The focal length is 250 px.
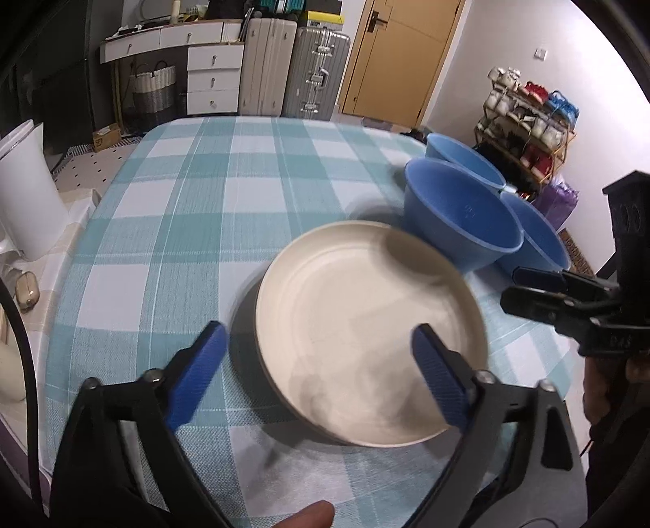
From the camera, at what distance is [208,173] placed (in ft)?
1.21

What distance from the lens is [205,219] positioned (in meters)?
0.30

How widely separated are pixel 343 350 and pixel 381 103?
2959mm

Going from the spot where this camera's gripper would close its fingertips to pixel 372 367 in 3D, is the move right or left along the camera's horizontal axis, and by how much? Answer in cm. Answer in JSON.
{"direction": "right", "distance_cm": 5.0}

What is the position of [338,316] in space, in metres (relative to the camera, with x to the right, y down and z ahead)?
(0.020, 0.062, 0.239)

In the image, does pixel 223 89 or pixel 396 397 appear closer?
pixel 396 397

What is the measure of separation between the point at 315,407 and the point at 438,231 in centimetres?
21.9

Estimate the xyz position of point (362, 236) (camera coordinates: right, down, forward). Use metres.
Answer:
(0.051, -0.018, 0.285)

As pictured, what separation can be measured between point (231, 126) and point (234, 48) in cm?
140.6

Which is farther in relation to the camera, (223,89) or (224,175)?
(223,89)

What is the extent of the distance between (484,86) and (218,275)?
3.02 m

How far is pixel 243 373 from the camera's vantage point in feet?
0.62

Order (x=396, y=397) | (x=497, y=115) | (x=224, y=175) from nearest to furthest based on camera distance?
(x=396, y=397) → (x=224, y=175) → (x=497, y=115)

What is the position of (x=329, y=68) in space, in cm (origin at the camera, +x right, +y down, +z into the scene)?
(8.7, -139.8, 152.2)

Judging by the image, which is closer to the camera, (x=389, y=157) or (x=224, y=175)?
(x=224, y=175)

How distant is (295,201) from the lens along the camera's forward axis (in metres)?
0.36

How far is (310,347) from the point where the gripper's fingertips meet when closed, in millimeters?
95

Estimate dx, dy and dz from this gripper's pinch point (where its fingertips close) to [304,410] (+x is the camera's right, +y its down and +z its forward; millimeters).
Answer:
(-10, 85, 31)

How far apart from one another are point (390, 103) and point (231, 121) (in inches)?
103.03

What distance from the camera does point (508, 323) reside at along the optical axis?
0.28 m

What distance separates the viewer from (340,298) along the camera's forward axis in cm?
25.1

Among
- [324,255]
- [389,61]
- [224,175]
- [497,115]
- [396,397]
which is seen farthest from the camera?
[389,61]

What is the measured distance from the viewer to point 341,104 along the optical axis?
7.927 ft

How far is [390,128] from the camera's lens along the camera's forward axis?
252.9 cm

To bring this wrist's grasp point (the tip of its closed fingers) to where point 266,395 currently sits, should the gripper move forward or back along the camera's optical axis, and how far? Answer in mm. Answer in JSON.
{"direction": "forward", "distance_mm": 51}

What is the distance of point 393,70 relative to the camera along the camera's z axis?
212.9cm

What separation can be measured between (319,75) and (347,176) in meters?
1.65
